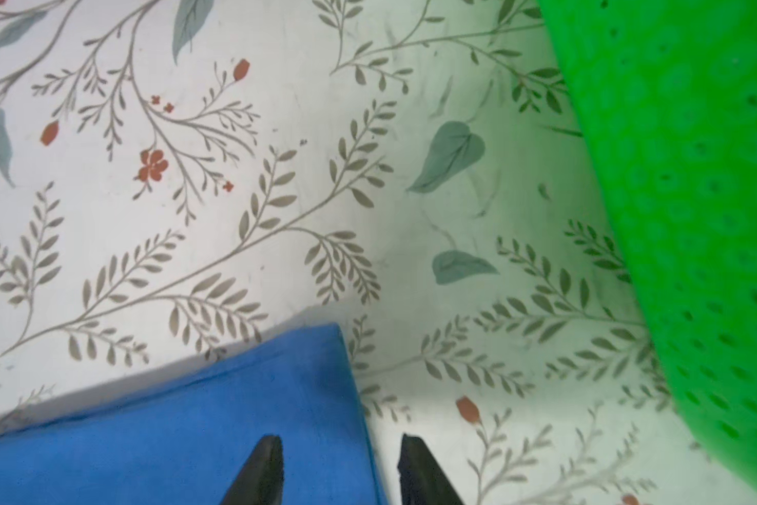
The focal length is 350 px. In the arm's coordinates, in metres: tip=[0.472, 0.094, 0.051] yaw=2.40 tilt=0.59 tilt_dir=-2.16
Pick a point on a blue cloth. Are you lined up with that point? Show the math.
Blue cloth: at (93, 493)
Spot straight below the gripper: (346, 418)
Offset right in the picture ~ -0.097 m
Offset up in the picture ~ -0.029 m
Picture right, in the arm's axes = (cos(yaw), sin(yaw)) = (cos(2.40), sin(2.40)) = (-0.737, 0.675)
Picture up, in the arm's axes = (-sin(yaw), cos(yaw)) = (-0.675, -0.737)
Move = offset right * picture right + offset up * picture up = -0.097 * (-0.737, 0.675) + (-0.029) * (-0.675, -0.737) = (0.091, -0.044) m
New position = tip + move = (0.472, 0.094) + (0.091, -0.044) = (0.563, 0.050) m
Distance to move = sqrt(0.091**2 + (-0.044)**2) = 0.101 m
Lined up (within 0.02 m)? 0.101 >= 0.02, so no
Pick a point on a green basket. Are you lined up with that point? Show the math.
Green basket: at (695, 48)
Spot straight below the gripper: (346, 418)
Offset right in the picture ~ 0.071 m
Offset up in the picture ~ 0.083 m
Picture right, in the arm's axes = (cos(yaw), sin(yaw)) = (cos(2.40), sin(2.40)) = (-0.737, 0.675)
Picture up, in the arm's axes = (-sin(yaw), cos(yaw)) = (-0.675, -0.737)
Move = offset right * picture right + offset up * picture up = 0.071 * (-0.737, 0.675) + 0.083 * (-0.675, -0.737) = (-0.108, -0.013) m
New position = tip + move = (0.472, 0.094) + (-0.108, -0.013) = (0.364, 0.081) m
Distance to move = sqrt((-0.108)**2 + (-0.013)**2) = 0.109 m
Lined up (within 0.02 m)? 0.109 >= 0.02, so no
